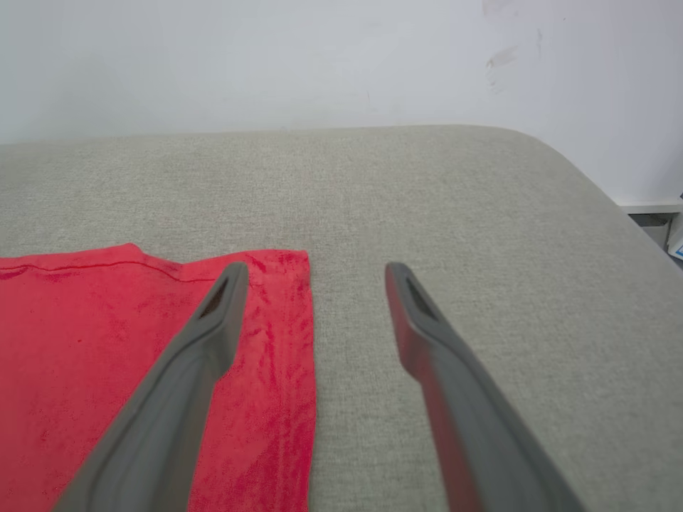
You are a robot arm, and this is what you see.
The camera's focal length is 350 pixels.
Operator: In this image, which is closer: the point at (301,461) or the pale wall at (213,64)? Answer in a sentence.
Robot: The point at (301,461) is in front.
